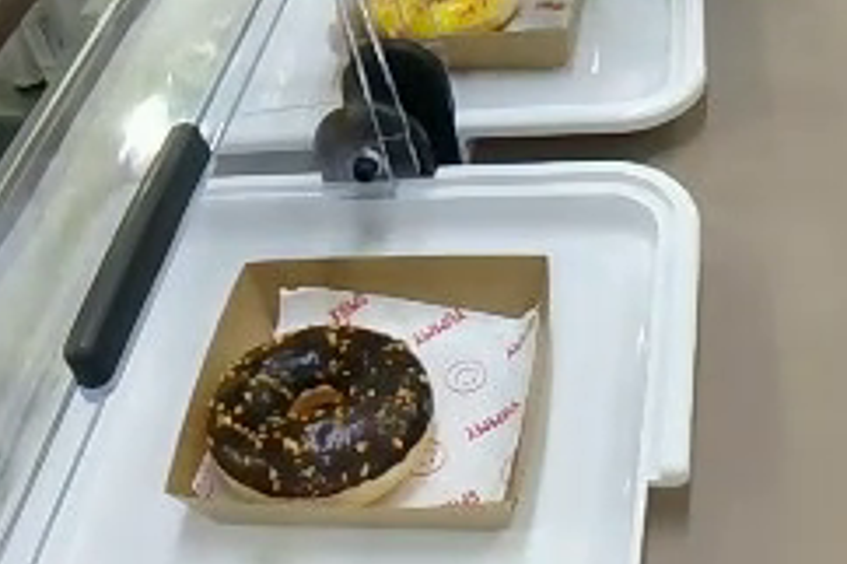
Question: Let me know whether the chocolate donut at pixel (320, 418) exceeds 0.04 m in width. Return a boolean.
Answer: True

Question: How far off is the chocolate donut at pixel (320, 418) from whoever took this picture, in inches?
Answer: 19.9

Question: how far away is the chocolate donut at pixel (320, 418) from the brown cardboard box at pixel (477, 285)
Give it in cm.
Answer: 9.8

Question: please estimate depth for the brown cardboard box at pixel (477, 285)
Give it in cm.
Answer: 55.8

